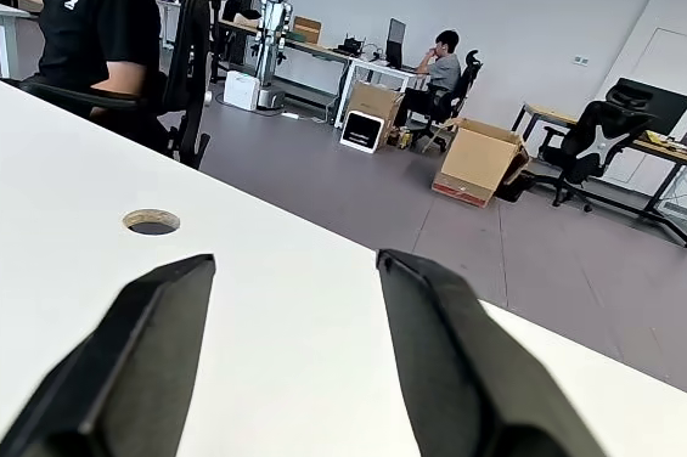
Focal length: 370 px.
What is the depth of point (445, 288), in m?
0.07
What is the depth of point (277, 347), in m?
0.26
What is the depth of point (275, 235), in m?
0.38
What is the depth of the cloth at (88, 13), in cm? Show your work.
Physical span ~ 27.2 cm
Endpoints: (41, 13), (158, 13)
Apparent span = 158 - 41 = 117 px
Depth = focal length * physical span / apparent span = 370 * 27.2 / 117 = 86.0 cm
